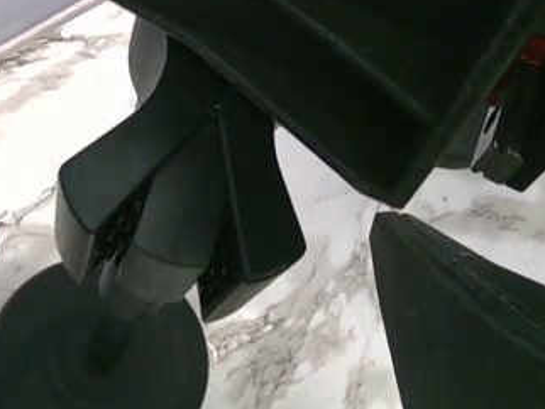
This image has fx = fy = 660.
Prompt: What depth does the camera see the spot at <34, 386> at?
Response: 30.9 centimeters

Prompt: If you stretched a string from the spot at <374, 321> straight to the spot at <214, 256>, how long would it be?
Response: 26.7 centimeters

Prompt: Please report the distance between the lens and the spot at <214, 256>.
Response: 14.6 centimeters

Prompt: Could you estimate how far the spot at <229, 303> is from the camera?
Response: 14.9 centimeters

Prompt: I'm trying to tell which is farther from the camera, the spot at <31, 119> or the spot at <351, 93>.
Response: the spot at <31, 119>

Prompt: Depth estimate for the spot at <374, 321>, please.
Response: 39.7 centimeters

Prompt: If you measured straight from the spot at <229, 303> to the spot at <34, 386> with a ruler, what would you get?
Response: 20.0 centimeters

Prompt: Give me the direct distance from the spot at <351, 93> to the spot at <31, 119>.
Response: 30.4 centimeters

